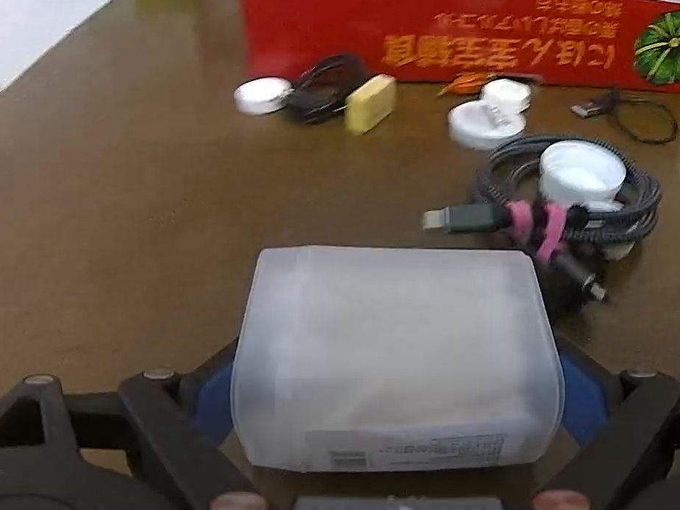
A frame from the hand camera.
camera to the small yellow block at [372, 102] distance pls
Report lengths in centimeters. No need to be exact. 29 centimeters
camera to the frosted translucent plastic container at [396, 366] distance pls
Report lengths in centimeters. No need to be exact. 12 centimeters
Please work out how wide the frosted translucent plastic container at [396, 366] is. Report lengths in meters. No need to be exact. 0.08 meters
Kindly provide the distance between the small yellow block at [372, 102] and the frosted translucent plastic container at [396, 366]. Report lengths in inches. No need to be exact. 7 inches
